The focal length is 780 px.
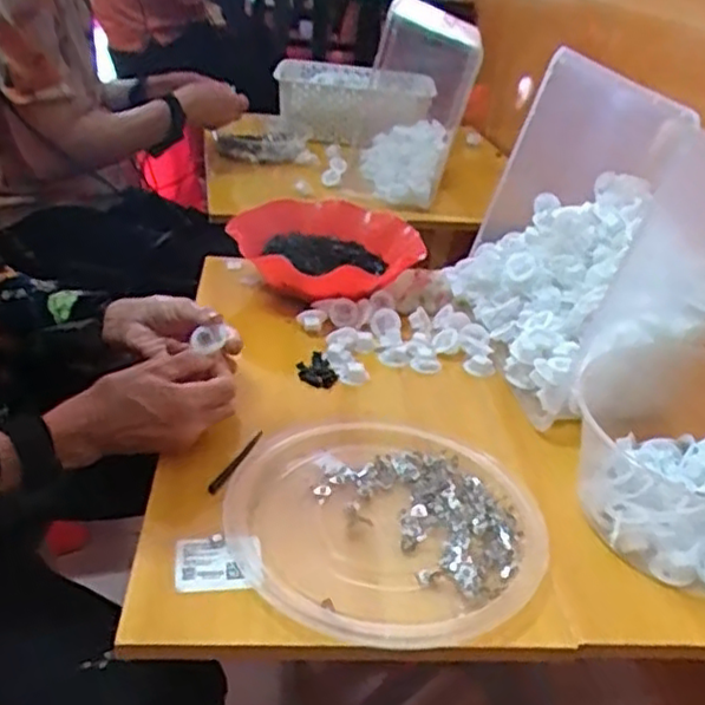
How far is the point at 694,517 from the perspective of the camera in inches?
23.31

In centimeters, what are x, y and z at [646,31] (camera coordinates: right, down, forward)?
(45.0, -49.1, 119.1)

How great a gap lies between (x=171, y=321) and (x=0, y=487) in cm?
20.7

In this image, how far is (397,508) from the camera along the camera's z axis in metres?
0.601

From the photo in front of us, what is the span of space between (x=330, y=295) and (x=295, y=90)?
86.1 centimetres

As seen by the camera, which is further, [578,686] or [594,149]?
[578,686]

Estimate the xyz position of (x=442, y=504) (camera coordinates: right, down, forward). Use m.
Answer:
(0.070, 0.120, 0.612)

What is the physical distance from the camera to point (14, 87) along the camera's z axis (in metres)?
0.935

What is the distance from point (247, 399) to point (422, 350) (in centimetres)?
19.3

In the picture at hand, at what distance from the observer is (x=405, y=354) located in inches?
32.25

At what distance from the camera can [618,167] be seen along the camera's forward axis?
0.906 m

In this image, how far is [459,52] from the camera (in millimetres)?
1510

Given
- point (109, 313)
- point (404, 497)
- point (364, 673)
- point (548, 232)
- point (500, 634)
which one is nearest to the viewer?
point (500, 634)

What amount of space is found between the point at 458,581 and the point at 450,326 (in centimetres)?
36.9

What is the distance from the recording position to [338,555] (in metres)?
0.566

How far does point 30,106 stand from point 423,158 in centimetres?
67.2

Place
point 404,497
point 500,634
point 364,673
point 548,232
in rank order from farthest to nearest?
point 364,673 → point 548,232 → point 404,497 → point 500,634

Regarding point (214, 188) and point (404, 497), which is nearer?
point (404, 497)

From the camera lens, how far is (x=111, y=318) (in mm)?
749

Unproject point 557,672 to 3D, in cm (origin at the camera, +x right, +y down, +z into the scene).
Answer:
(27.7, 43.1, 104.7)

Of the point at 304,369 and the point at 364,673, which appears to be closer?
the point at 304,369

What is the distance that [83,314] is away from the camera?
76.3cm

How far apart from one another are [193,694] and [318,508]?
0.526 feet
